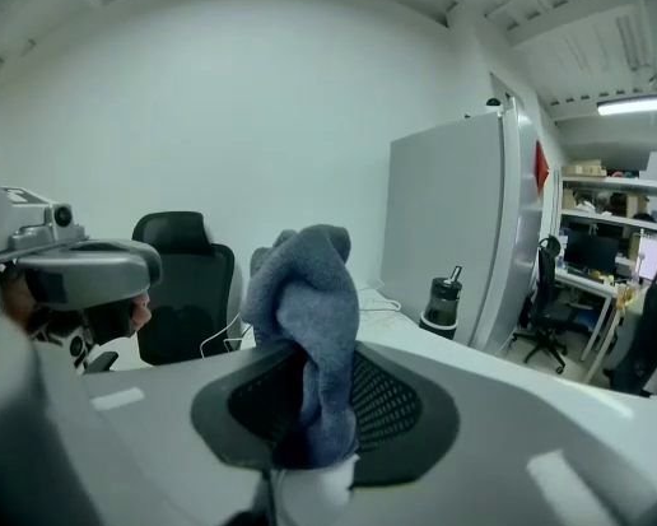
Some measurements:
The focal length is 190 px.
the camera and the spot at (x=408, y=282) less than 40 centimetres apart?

no

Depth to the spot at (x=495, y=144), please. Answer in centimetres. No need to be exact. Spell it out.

thirty-seven centimetres

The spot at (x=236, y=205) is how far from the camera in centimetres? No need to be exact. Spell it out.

seventy-nine centimetres

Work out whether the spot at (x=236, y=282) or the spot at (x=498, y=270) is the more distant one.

the spot at (x=236, y=282)

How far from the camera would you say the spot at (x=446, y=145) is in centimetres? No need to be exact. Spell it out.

fifty-two centimetres

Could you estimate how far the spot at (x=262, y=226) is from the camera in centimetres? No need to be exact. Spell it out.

eighty-four centimetres

